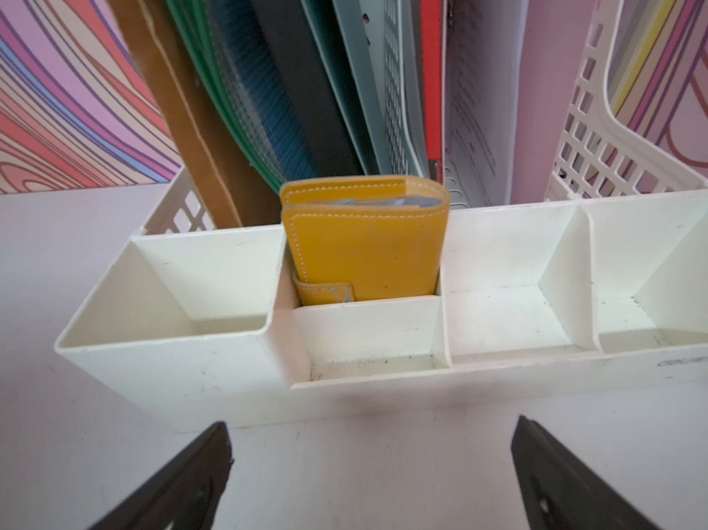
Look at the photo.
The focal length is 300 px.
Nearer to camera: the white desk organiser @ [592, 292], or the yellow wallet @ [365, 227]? The yellow wallet is closest.
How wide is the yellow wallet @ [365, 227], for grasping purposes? About 7.1 centimeters, judging by the image.
